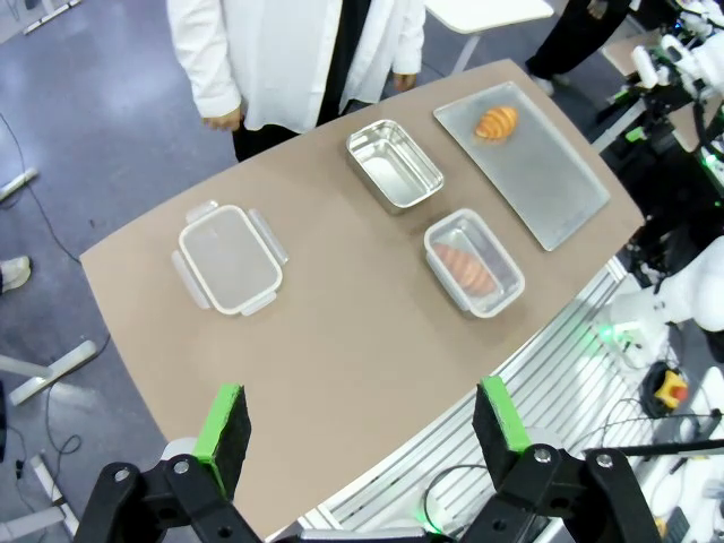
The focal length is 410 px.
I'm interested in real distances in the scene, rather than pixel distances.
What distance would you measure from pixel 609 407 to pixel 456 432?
442 millimetres

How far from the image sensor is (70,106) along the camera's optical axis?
1.645 meters

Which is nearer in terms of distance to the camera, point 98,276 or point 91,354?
point 98,276

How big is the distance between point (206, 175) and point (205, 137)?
0.707 feet

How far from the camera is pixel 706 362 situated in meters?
1.708

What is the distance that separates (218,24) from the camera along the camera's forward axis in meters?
0.575

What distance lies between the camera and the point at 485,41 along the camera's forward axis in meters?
2.385

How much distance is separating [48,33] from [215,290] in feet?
8.918

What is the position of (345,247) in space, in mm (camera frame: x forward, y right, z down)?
(738, -29, -55)

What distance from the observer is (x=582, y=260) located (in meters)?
0.831

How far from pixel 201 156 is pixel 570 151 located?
146.6cm

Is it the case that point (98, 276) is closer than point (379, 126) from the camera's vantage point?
Yes

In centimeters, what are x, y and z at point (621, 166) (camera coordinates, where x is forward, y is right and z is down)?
(207.2, 156.9, -66.9)

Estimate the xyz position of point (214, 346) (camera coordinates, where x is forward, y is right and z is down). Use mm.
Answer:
(642, -243, 114)

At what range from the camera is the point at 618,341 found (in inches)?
35.75

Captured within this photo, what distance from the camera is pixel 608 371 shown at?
35.86 inches

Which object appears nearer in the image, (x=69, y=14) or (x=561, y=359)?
(x=561, y=359)

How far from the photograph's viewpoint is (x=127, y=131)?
1.653m

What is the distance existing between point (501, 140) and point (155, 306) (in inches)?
32.30

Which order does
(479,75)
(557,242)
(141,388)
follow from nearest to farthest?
1. (141,388)
2. (557,242)
3. (479,75)

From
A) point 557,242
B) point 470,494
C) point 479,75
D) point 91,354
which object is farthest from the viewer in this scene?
point 91,354

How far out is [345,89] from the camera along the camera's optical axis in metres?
0.832

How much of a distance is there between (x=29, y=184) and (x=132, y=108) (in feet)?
2.122
